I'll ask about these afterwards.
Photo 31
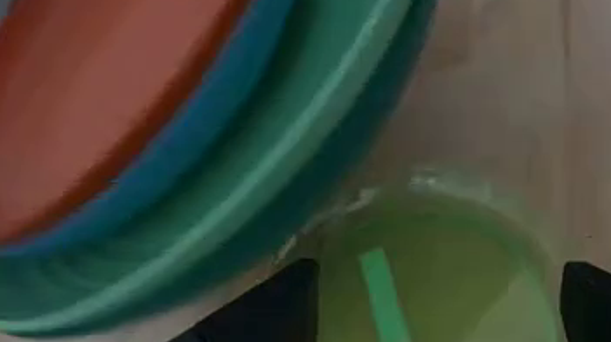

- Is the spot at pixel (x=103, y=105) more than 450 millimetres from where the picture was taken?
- no
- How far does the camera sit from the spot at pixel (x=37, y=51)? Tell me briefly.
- The depth of the spot at pixel (x=37, y=51) is 267 millimetres.
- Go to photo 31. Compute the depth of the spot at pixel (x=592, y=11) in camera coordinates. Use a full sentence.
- The distance between the lens and the spot at pixel (x=592, y=11) is 261 millimetres.
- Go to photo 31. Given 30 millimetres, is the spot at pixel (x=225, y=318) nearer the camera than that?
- no
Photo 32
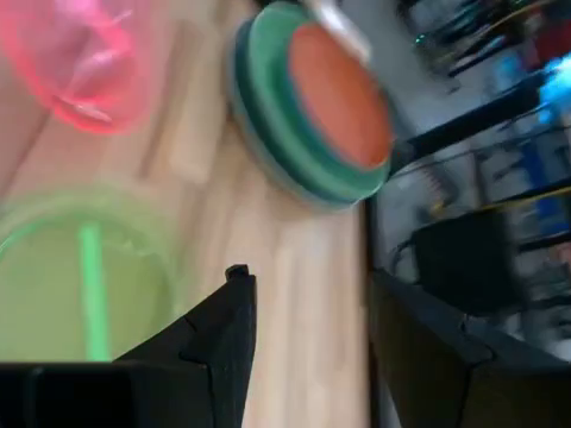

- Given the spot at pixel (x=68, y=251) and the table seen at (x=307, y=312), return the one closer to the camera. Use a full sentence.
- In the depth comparison of the spot at pixel (x=68, y=251) and the table seen at (x=307, y=312), the closer one is the spot at pixel (x=68, y=251).
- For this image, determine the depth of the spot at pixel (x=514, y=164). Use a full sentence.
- The camera depth at the spot at pixel (x=514, y=164) is 4110 millimetres.
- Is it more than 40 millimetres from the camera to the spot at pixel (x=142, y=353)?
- yes
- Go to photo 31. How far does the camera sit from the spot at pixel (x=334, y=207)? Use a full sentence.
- The camera is separated from the spot at pixel (x=334, y=207) by 276 millimetres.
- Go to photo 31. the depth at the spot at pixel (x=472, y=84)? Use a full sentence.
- From the lens, the spot at pixel (x=472, y=84) is about 273 millimetres away.
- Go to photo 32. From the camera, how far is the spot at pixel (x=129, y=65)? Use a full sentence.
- Seen from the camera, the spot at pixel (x=129, y=65) lies at a depth of 328 millimetres.
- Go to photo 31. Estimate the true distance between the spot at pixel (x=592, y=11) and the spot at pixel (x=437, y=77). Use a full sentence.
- Measured in 3D, the distance from the spot at pixel (x=592, y=11) to the spot at pixel (x=437, y=77) is 83 millimetres.
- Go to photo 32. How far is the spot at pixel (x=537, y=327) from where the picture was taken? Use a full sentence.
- The distance between the lens and the spot at pixel (x=537, y=327) is 2397 millimetres.
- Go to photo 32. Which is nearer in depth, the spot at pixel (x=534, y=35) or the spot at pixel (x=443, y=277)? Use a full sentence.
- When the spot at pixel (x=534, y=35) and the spot at pixel (x=443, y=277) are compared by distance to the camera, the closer is the spot at pixel (x=443, y=277).
